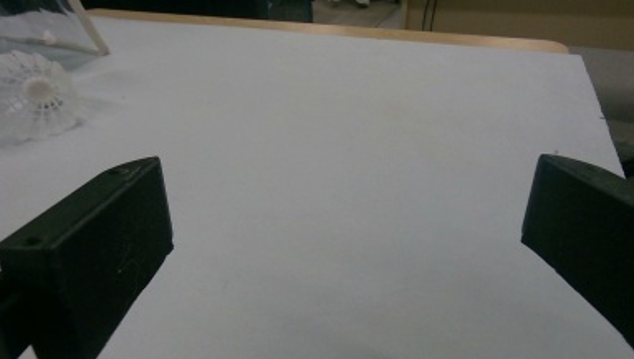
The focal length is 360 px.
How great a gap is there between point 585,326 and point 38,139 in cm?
35.8

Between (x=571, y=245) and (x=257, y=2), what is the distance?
162.8cm

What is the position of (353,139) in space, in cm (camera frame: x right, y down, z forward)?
(2.5, -2.8, 24.9)

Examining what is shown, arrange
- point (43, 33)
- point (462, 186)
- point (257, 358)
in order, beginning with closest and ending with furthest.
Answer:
point (257, 358)
point (462, 186)
point (43, 33)

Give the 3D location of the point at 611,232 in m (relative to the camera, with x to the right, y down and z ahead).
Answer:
(0.057, 0.010, 0.068)

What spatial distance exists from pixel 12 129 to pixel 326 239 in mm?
260

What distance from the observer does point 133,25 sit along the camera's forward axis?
502 mm

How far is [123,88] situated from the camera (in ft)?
1.124

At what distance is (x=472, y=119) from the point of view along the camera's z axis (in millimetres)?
257

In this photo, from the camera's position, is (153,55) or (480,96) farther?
(153,55)

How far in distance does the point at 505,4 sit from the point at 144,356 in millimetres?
1441

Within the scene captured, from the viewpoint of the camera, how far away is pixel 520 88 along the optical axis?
288 millimetres

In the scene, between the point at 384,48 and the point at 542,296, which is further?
the point at 384,48

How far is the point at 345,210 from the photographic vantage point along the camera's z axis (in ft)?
0.644

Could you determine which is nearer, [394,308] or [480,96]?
[394,308]

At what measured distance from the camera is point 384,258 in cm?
17.0

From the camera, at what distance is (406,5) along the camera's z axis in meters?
1.427

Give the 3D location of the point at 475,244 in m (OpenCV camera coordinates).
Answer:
(0.076, 0.031, 0.172)

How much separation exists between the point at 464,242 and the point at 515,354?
5.3 cm

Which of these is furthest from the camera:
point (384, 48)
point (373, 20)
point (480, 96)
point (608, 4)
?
point (373, 20)

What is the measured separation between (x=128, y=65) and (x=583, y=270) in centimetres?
43.1

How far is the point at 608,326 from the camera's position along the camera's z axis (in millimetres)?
137

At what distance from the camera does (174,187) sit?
221mm
